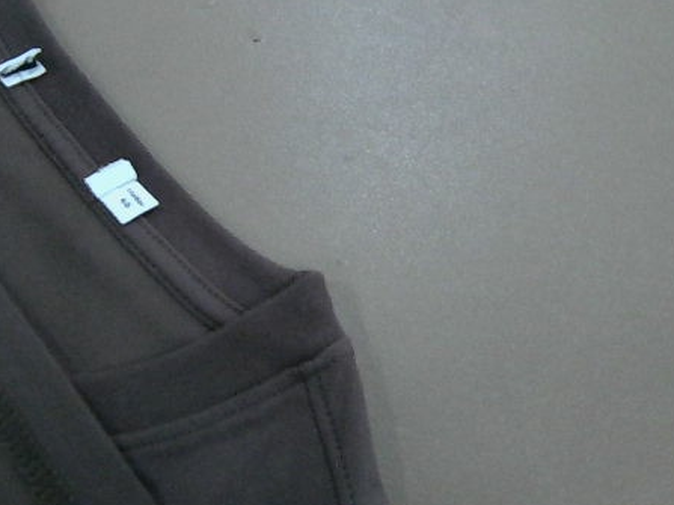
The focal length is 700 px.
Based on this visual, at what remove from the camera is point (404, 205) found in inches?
7.90

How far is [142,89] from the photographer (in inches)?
8.25

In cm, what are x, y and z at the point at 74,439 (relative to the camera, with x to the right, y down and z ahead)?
(-6.5, 4.6, 17.1)

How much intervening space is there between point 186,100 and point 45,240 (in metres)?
0.06

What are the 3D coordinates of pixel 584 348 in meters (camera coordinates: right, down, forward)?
(0.064, 0.025, 0.189)

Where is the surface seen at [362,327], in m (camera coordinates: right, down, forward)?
(0.007, 0.020, 0.187)

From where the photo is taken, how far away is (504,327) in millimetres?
190

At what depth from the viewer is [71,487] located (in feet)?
0.55

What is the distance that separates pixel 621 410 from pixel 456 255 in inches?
2.22

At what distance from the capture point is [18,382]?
0.17 m

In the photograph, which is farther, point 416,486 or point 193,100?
point 193,100

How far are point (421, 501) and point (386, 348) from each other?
3.7cm

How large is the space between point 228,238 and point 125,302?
0.03 m

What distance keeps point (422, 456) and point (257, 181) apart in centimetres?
8.7

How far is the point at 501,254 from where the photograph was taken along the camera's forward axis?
197 mm

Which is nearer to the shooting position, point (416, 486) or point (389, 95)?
point (416, 486)

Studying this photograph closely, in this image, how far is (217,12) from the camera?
221 mm

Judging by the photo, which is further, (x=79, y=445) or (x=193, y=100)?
(x=193, y=100)

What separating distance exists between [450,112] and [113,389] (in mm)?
125

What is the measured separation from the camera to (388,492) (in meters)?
0.17

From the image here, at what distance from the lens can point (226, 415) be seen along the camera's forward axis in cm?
17.6
